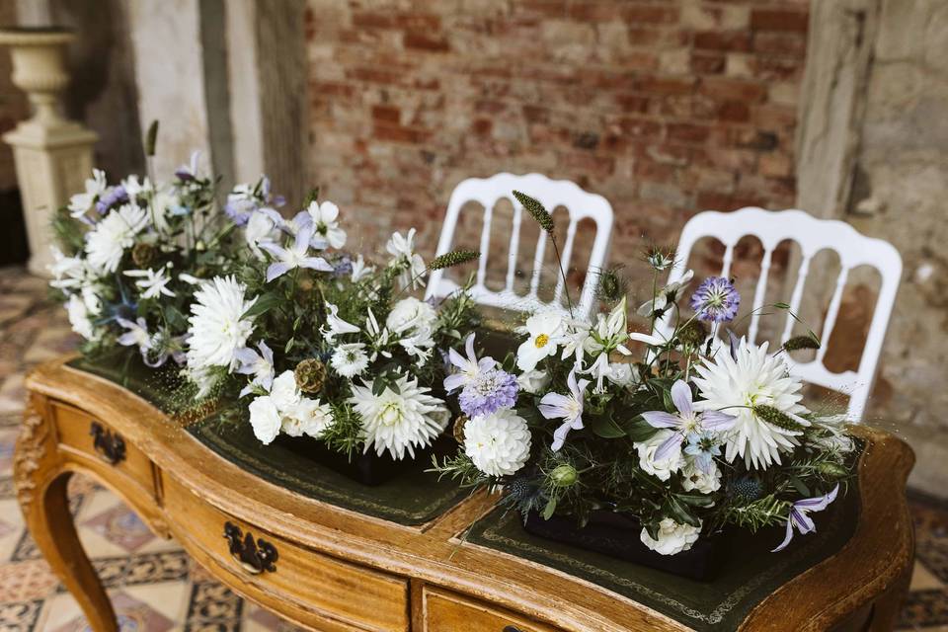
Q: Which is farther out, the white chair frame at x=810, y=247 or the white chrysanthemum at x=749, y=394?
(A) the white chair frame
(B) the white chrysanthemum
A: (A)
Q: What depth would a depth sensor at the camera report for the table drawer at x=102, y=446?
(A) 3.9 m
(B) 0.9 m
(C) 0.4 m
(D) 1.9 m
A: (D)
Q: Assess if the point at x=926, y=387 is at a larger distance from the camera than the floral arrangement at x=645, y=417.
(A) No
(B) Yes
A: (B)
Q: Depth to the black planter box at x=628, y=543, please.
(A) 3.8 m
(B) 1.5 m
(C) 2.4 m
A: (B)
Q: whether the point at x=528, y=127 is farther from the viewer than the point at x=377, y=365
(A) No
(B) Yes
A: (B)
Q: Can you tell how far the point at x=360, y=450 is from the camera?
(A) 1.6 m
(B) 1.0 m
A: (A)
